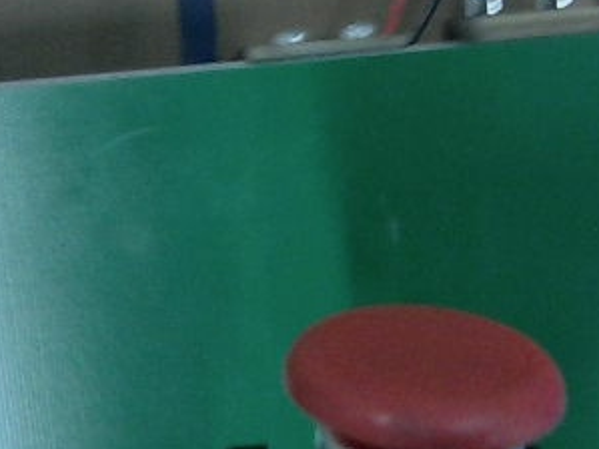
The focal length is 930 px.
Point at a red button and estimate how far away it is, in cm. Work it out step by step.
Position in the image: (421, 387)
Endpoints: (288, 369), (564, 409)
Apparent size = sqrt((564 - 288)^2 + (409 - 369)^2) = 279 px
Real size ≈ 4.1 cm
Distance from the camera = focal length * real size / apparent size = 930 * 4.1 / 279 = 13.7 cm
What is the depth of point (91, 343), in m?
0.200
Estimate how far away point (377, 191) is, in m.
0.197
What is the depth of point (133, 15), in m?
0.258
